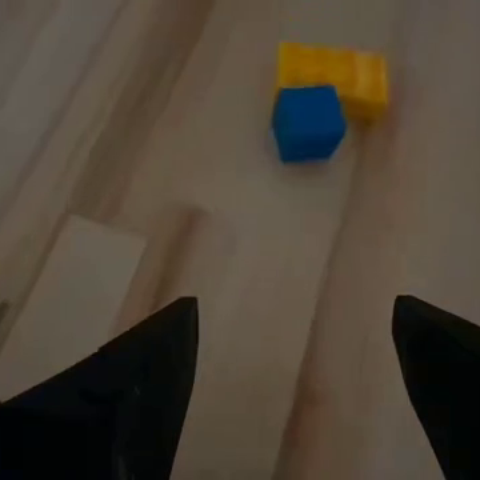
In this image, is the blue block narrower than 0.9 inches? (yes/no)
=> no
What's the distance from my viewpoint to the blue block? No need to be exact. Write numbers in words.
=> nine inches
